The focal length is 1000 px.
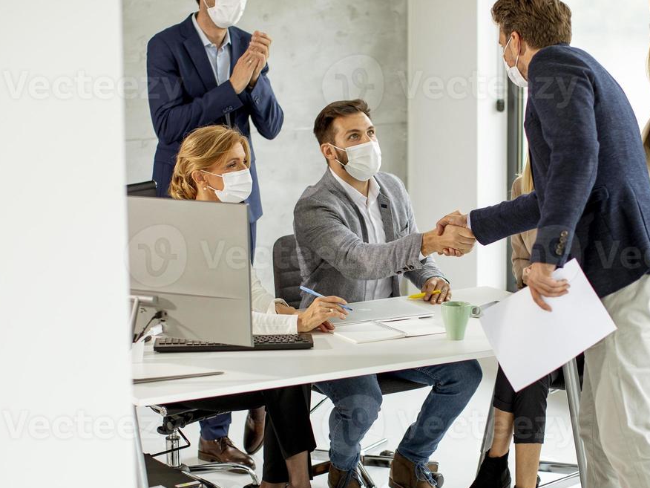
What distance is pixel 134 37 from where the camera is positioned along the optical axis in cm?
470

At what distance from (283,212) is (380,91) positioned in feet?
2.81

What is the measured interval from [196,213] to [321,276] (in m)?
1.07

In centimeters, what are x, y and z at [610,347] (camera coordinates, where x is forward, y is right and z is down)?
(227, 66, 24)

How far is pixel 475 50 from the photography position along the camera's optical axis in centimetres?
491

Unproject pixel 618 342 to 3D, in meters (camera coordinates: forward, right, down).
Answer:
(2.26, 0.68, 0.23)

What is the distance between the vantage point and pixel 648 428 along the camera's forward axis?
226cm

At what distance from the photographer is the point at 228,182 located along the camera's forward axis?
2918 mm

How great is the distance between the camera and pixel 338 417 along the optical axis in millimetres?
3177

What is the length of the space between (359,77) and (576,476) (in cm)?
268

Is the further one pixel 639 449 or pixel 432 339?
pixel 432 339

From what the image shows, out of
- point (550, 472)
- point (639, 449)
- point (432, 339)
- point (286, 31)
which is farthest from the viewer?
point (286, 31)

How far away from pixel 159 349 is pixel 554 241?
1.08 metres

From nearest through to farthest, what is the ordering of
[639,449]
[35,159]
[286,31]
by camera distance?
[35,159], [639,449], [286,31]

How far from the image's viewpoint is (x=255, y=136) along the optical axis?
514 centimetres

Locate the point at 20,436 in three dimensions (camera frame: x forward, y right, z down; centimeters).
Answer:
(153, -46, 29)

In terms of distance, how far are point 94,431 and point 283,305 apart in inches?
58.9

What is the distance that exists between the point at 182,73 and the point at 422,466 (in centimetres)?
167

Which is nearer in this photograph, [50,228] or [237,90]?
[50,228]

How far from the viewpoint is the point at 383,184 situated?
3450mm

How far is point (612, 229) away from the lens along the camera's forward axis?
226cm

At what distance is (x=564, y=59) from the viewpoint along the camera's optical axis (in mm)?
2286

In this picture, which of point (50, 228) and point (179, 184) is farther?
point (179, 184)
